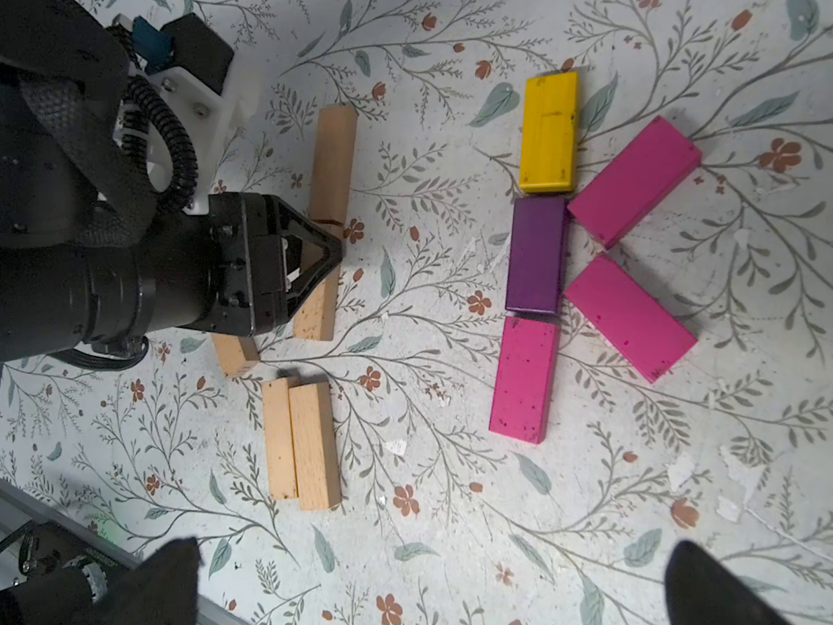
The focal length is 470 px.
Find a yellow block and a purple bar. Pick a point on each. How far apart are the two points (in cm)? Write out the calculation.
Yellow block: at (551, 92), depth ≈ 26.1 cm
Purple bar: at (537, 212), depth ≈ 26.0 cm
Gap across the image ≈ 6.3 cm
Depth gap = 26.1 - 26.0 = 0.1 cm
Total distance = √(gap across the image² + depth gap²) = √(6.3² + 0.1²) = 6.3 cm
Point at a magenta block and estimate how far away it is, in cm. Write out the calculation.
Position in the image: (659, 157)
Edges: (613, 160), (657, 204)
Size in pixels = √((657 - 613)² + (204 - 160)²) = 62 px
Actual size ≈ 3.1 cm
Depth = focal length × actual size / size in pixels = 470 × 3.1 / 62 = 23.5 cm
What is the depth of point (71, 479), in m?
0.453
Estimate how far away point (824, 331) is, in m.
0.211
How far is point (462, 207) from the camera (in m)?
0.297
